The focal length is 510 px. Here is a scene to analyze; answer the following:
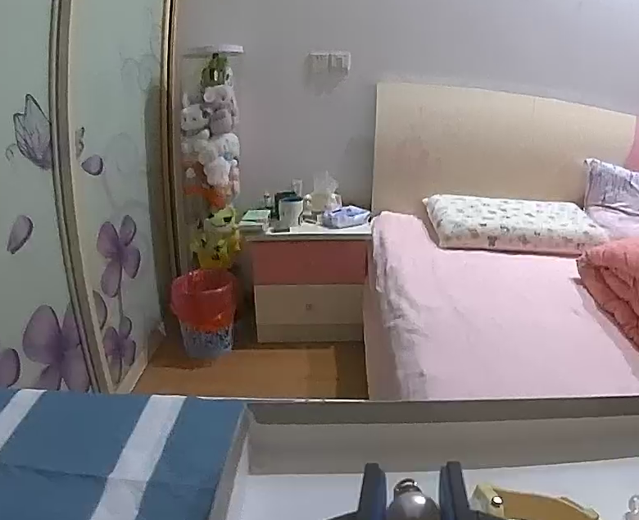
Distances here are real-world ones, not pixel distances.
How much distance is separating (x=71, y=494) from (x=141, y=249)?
175.0 cm

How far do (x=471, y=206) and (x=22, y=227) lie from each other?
1551 mm

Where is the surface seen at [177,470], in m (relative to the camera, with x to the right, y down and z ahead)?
(-0.090, 0.121, 0.276)

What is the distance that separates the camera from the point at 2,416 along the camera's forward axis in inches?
12.92

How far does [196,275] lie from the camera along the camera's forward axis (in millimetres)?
1997

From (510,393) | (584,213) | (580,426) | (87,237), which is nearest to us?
(580,426)

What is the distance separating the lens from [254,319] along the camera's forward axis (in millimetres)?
2134

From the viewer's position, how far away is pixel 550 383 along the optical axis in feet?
3.013

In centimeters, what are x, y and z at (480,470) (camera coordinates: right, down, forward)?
(9.3, 12.2, 26.5)

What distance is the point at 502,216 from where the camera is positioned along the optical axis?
177.7 centimetres

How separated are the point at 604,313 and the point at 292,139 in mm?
1434

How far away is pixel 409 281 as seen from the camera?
143.9 centimetres

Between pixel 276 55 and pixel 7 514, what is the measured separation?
2.068 m

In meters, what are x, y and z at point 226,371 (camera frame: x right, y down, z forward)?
(-0.354, 0.401, 1.832)

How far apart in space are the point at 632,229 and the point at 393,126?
108.5cm

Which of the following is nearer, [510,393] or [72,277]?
[510,393]

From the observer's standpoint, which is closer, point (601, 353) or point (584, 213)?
point (601, 353)

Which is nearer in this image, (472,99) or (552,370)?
(552,370)

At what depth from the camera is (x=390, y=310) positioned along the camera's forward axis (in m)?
1.325

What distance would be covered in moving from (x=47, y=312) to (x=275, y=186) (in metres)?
1.175

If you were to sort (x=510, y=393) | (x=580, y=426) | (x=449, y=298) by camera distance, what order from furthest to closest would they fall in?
(x=449, y=298) → (x=510, y=393) → (x=580, y=426)

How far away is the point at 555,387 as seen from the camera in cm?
90.3

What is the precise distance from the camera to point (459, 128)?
6.622ft
